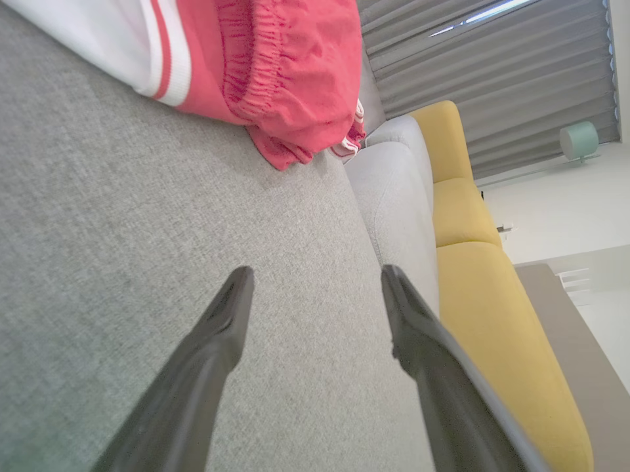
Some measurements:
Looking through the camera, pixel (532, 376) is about 839 millimeters away.
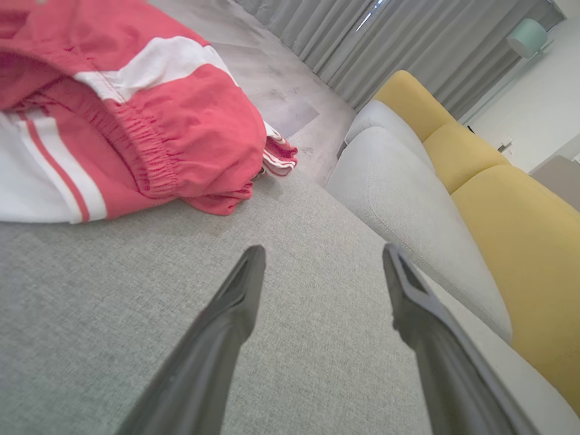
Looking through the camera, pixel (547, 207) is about 957 millimeters away.
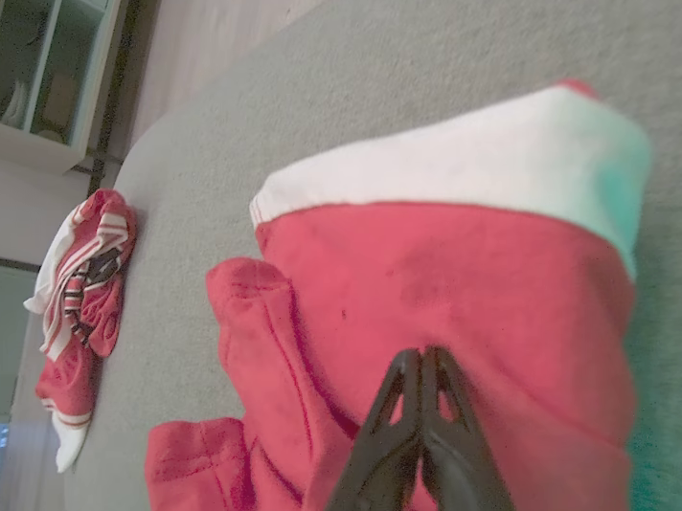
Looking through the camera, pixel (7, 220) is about 2115 millimeters away.
